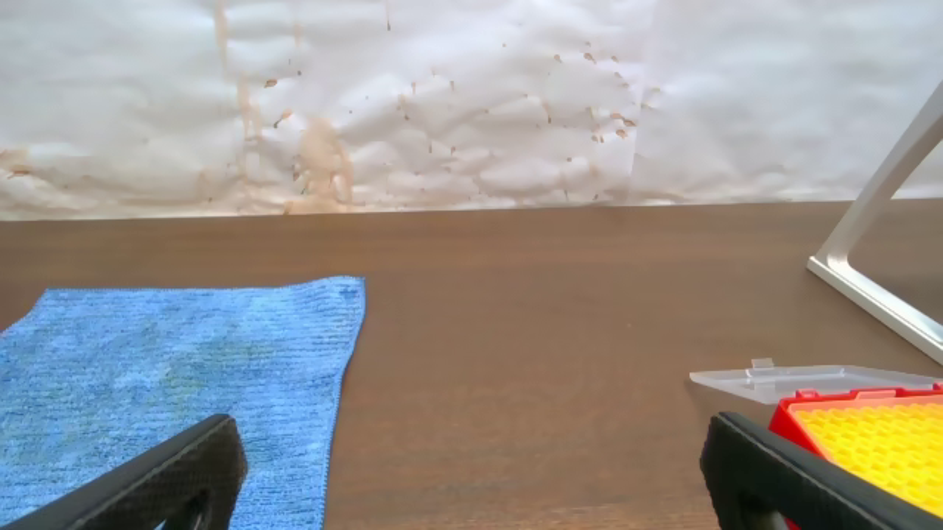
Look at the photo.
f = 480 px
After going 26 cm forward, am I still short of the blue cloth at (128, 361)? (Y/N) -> N
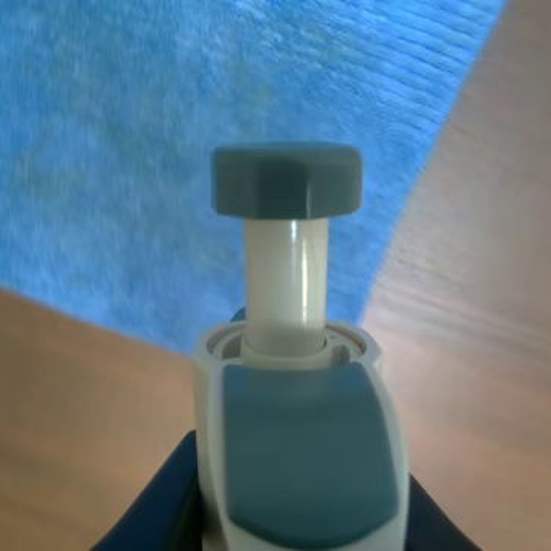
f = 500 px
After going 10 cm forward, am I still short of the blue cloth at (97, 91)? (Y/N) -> Y
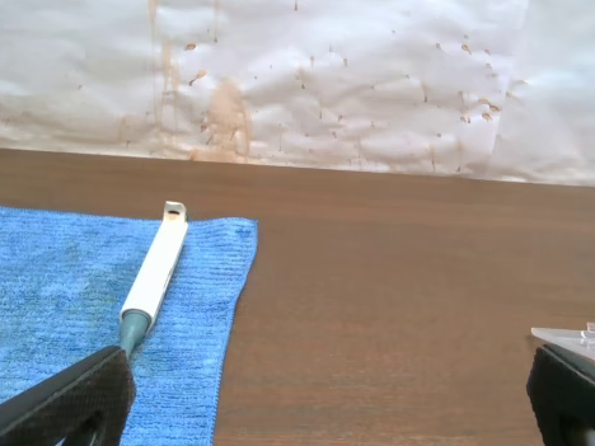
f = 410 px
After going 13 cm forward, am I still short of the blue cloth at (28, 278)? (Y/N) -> Y
